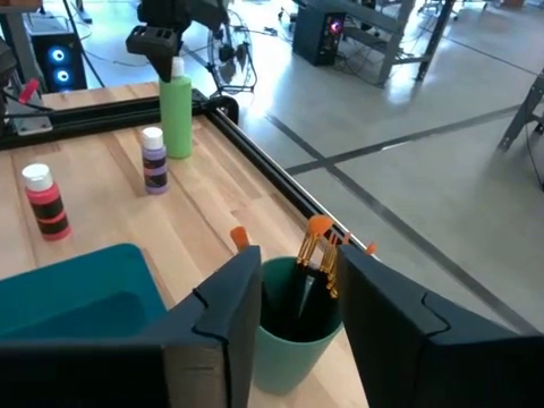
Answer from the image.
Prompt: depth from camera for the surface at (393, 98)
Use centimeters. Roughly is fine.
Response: It's roughly 313 centimeters from the lens.

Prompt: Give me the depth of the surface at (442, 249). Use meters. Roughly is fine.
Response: Roughly 1.80 meters.

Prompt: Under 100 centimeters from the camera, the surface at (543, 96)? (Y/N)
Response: N

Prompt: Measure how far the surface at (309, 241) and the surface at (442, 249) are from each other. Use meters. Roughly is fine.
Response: ~1.69 meters

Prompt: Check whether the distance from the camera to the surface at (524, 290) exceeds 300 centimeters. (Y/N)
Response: N

